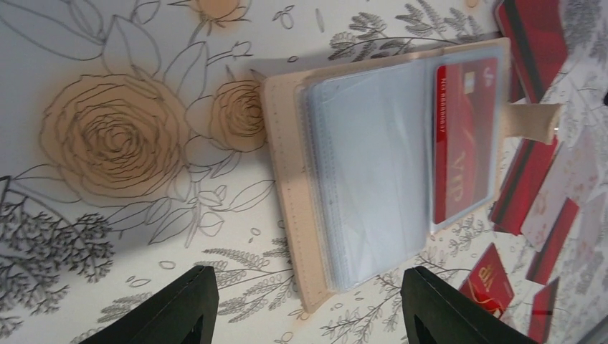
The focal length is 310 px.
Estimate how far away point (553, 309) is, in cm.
33.5
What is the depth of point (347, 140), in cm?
12.4
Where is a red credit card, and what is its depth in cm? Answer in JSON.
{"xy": [465, 91], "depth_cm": 16.2}
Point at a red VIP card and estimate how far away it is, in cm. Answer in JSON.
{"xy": [486, 288], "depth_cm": 24.2}
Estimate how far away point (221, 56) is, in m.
0.105
